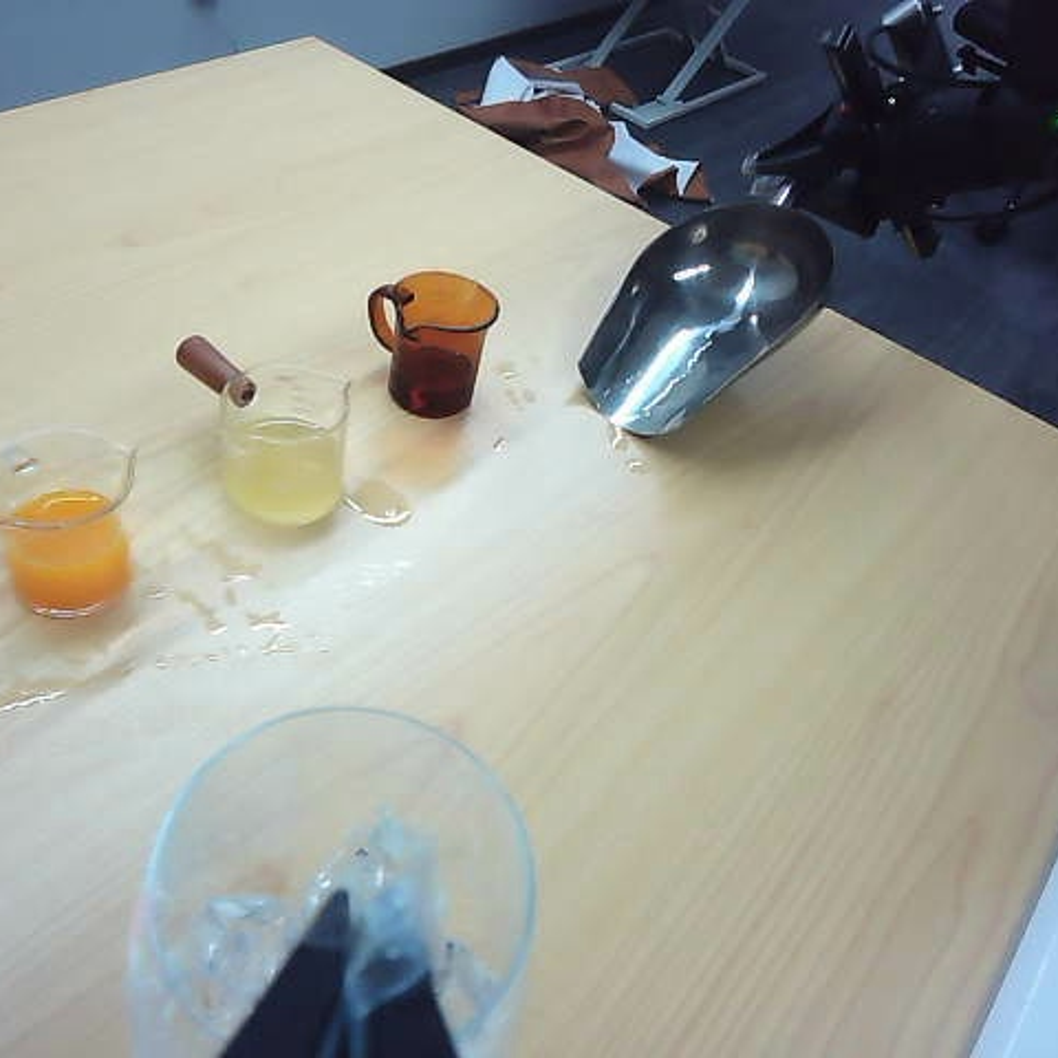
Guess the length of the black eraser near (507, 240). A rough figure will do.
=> I can't spot any black eraser.
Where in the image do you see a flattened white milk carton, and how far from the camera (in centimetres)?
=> This image doesn't seem to have a flattened white milk carton in it.
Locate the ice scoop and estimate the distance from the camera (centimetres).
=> (708, 316), 60cm
